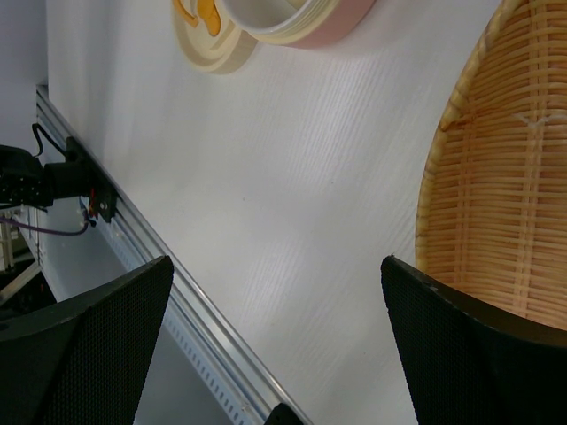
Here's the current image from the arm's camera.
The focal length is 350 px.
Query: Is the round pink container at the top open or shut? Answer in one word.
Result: Open
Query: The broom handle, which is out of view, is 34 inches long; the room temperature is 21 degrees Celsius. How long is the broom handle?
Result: The broom handle is 34 inches long.
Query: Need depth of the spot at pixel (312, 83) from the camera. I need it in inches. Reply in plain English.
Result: 10.7 inches.
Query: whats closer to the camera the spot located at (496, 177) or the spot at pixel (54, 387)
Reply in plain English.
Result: The spot at pixel (54, 387), by the look of it.
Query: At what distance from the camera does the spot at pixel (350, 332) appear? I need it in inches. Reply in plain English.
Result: It's about 11.6 inches away.
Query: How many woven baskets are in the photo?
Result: One
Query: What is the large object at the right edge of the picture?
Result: A woven basket
